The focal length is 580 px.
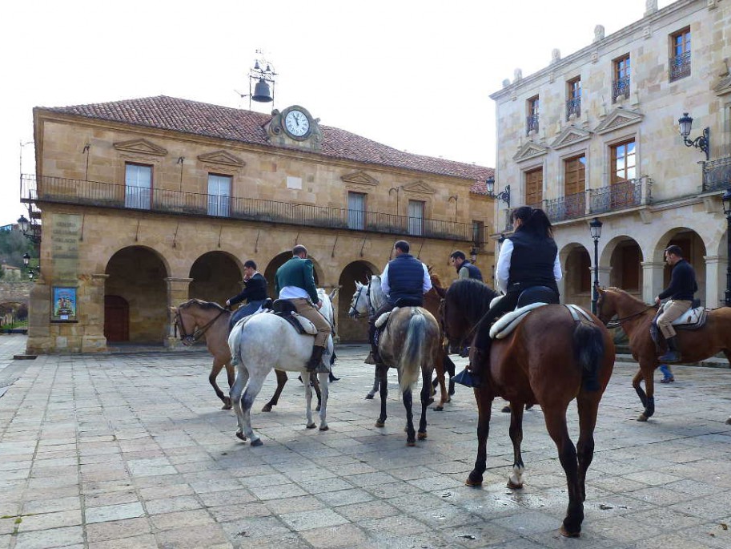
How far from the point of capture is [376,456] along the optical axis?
530 cm

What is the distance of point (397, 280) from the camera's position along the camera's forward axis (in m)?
6.54

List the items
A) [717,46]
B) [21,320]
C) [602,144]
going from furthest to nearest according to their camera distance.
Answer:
1. [21,320]
2. [602,144]
3. [717,46]

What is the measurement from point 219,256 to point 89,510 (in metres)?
24.5

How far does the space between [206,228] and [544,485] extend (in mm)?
21666

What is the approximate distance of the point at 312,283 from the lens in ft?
22.3

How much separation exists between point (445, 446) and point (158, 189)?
20919 mm

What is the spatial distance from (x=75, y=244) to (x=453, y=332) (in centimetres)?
2032

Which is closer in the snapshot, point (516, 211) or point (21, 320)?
point (516, 211)

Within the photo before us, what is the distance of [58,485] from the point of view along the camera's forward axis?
4.49 m

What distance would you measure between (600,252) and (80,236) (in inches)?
770

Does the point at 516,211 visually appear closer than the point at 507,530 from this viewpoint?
No

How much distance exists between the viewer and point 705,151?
1802 cm

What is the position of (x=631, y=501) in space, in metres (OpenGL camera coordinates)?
(1.84, -1.56, -3.96)

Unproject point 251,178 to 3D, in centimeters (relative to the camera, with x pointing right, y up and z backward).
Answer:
(-510, 429, -2597)

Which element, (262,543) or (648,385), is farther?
(648,385)

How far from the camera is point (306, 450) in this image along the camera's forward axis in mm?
5558

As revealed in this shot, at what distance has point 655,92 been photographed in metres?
19.9

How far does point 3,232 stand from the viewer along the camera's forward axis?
229 feet

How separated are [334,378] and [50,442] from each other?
21.0ft

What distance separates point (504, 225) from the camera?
26.3 m

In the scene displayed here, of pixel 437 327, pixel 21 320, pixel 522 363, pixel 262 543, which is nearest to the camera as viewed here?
pixel 262 543

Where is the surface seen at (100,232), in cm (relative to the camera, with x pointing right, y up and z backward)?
(-1011, 159, -2236)
